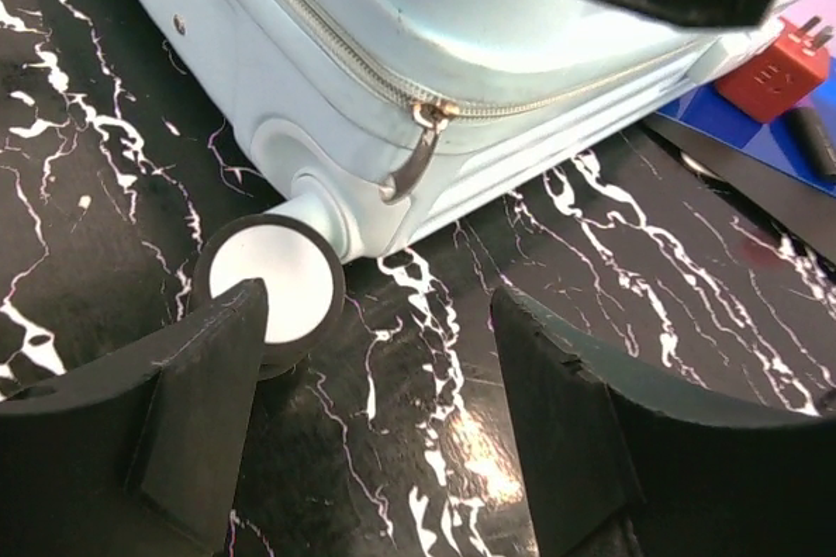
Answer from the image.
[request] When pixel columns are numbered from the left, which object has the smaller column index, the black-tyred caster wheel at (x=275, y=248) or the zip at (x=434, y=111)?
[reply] The black-tyred caster wheel.
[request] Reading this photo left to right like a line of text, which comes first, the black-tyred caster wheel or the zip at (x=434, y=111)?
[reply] The black-tyred caster wheel.
